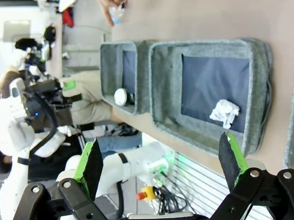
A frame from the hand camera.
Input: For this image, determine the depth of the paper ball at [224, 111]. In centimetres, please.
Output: around 43.3 centimetres
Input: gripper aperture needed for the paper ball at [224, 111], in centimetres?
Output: around 4.8 centimetres
